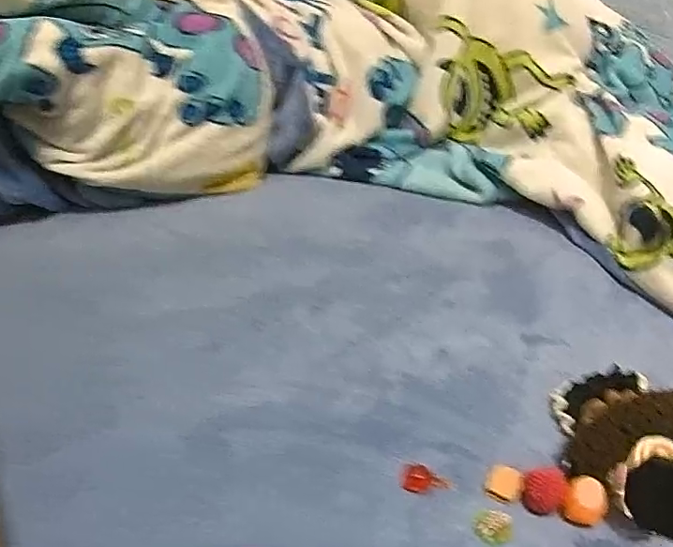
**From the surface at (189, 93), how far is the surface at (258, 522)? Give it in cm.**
Close to 41.2 centimeters.

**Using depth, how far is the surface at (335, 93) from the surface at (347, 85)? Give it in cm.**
I get 1.9 centimeters.

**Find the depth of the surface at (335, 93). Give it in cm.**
The depth is 61.7 centimeters.

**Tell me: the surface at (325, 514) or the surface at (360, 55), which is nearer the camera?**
The surface at (325, 514), it seems.

